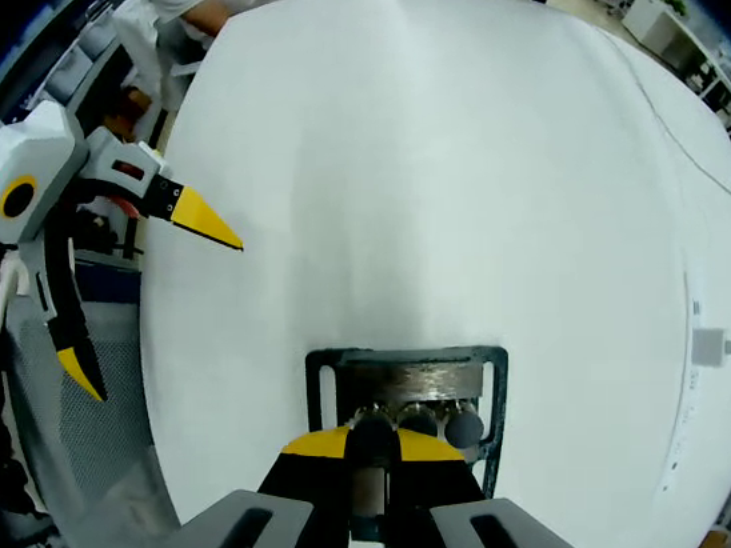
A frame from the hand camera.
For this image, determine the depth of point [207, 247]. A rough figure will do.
21 centimeters from the camera.
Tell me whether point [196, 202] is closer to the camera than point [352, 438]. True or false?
False
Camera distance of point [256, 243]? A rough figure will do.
Depth: 20 centimeters.
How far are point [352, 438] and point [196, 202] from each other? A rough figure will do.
Just about 14 centimeters.
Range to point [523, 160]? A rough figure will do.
Approximately 19 centimeters.
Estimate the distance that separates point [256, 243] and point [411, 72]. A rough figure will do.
It comes to 21 centimeters.
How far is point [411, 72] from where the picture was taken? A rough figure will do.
About 21 centimeters.
